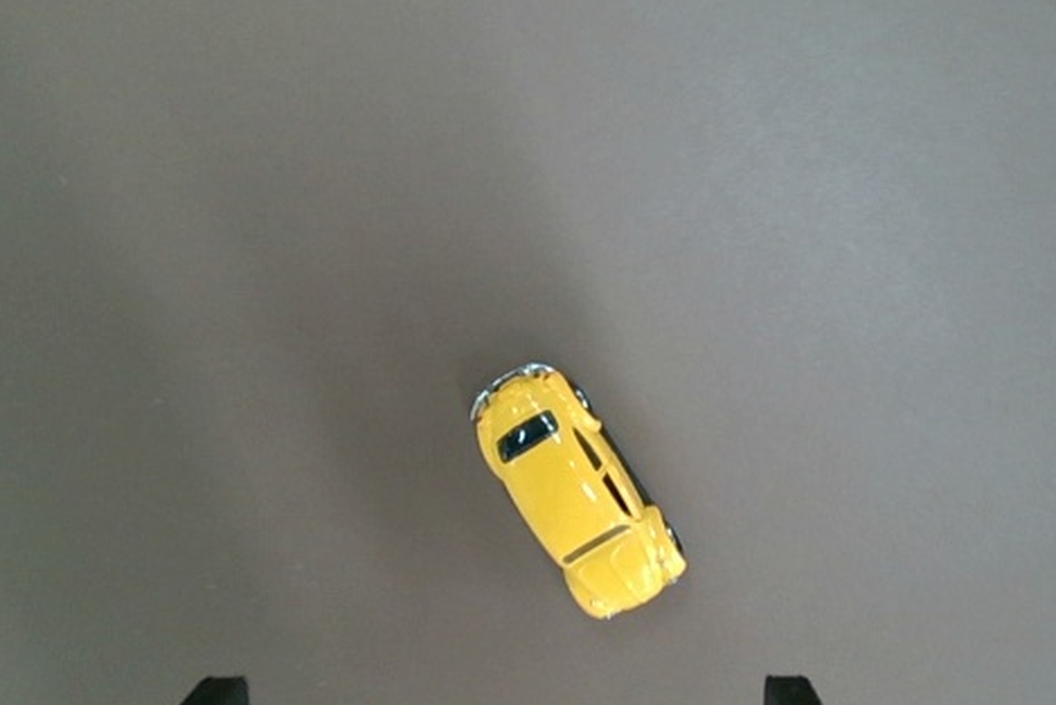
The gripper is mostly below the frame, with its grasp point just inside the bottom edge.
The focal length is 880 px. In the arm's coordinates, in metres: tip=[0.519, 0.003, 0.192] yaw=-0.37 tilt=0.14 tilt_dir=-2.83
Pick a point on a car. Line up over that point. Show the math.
Car: pixel (579, 492)
Where the gripper would land: (585, 447)
Gap right in the picture ~ -0.002 m
Gap up in the picture ~ -0.016 m
Picture right, in the arm's axes = (cos(yaw), sin(yaw)) = (cos(-0.37), sin(-0.37)) = (0.932, -0.362)
Picture up, in the arm's axes = (-sin(yaw), cos(yaw)) = (0.362, 0.932)
Move = gap right * picture right + gap up * picture up = -0.002 * (0.932, -0.362) + (-0.016) * (0.362, 0.932) = (-0.008, -0.014) m
Target = tip + move = (0.519, 0.003) + (-0.008, -0.014) = (0.511, -0.011) m
Length of the move = sqrt((-0.008)**2 + (-0.014)**2) = 0.016 m
Lined up before the move (within 0.02 m)? 0.016 < 0.02, so yes
